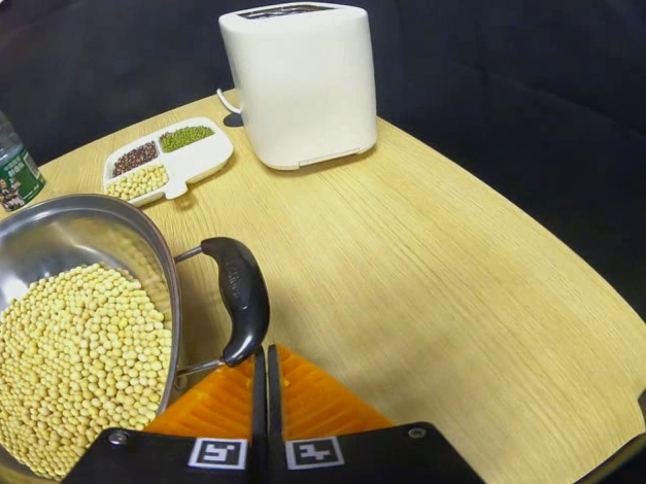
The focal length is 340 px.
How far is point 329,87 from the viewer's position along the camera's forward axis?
9.53 inches

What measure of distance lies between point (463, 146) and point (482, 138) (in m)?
0.06

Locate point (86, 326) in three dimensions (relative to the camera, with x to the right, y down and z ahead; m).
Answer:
(-0.170, 0.079, 0.192)

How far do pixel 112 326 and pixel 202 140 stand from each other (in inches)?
10.23

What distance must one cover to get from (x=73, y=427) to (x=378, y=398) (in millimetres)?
191

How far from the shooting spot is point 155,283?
0.689ft

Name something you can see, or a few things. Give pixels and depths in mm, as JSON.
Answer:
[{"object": "wooden table", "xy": [445, 280], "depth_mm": 213}, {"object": "white toaster", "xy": [301, 84], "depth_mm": 235}]

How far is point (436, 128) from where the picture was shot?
0.69m

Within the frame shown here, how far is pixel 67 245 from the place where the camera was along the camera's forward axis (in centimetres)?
22.7

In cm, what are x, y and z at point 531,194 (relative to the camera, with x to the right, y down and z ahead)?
(45.9, -9.8, 60.7)

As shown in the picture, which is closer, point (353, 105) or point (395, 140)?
point (353, 105)

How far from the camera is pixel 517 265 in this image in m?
0.21

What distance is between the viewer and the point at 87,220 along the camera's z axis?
0.721ft

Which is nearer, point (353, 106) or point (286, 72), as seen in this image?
point (286, 72)

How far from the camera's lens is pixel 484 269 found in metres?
0.21

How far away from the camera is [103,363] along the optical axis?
173 millimetres

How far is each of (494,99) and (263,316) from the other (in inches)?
26.00

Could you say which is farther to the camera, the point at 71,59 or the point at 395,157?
the point at 71,59
